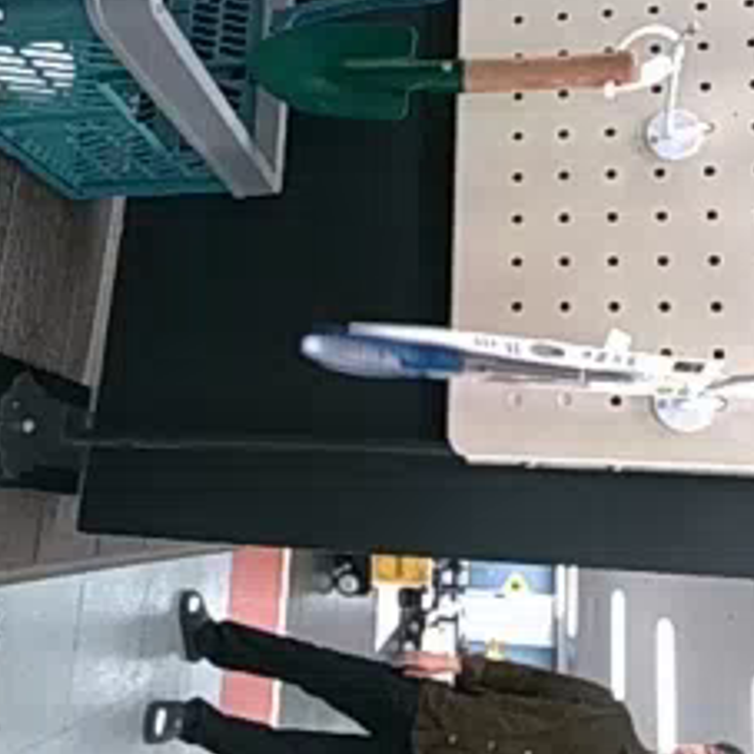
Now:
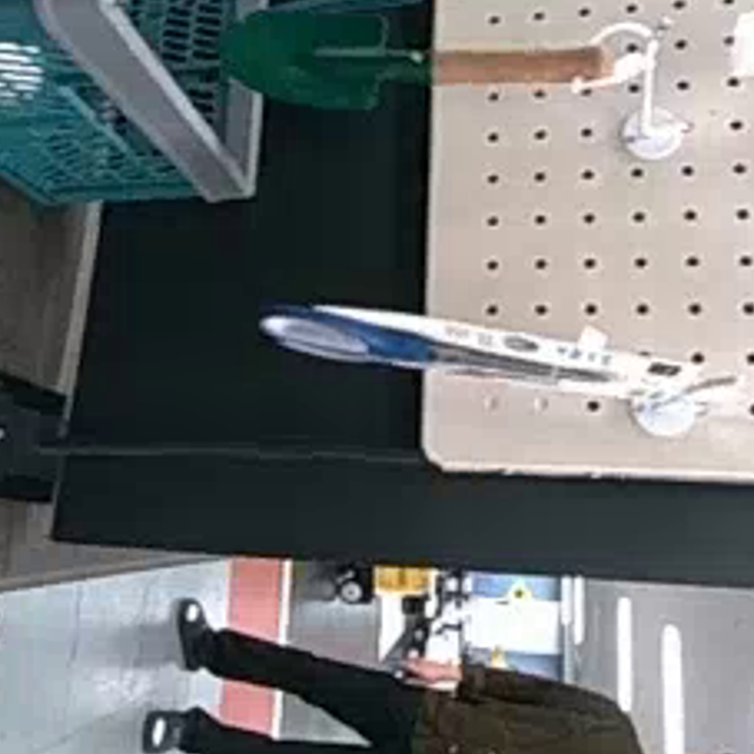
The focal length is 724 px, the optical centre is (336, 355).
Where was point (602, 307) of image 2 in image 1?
[625, 304]
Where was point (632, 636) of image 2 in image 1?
[626, 629]
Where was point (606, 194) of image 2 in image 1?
[629, 193]
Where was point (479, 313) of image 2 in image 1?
[504, 310]
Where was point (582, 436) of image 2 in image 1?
[604, 431]
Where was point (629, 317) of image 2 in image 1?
[652, 314]
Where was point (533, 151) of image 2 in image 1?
[556, 150]
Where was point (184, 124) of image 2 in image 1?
[218, 120]
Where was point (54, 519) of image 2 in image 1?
[80, 510]
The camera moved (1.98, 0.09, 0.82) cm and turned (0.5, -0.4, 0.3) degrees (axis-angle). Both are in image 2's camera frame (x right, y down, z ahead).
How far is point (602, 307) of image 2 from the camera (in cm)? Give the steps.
Same point in image 1: (625, 304)
Lens distortion: small
Without the rotation = (625, 304) rotated by (-0.5, 0.4, -0.3) degrees = (630, 309)
Parallax in x = 630 - 602 = 28 px
Pixels from centre = 630 - 336 = 294 px
Depth = (focal length * move right - pixels from centre * move ahead) / parallax = (724 * 1.98 - 294 * 0.82) / 28 = (1433.52 - 241.08) / 28 = 1192.44 / 28 = 42.6 cm
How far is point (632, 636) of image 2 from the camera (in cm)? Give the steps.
Same point in image 1: (626, 629)
Lens distortion: small
Without the rotation = (626, 629) rotated by (-0.5, 0.4, -0.3) degrees = (634, 635)
Parallax in x = 634 - 632 = 2 px, too small to triangulate
Estimated depth: about 319.6 cm
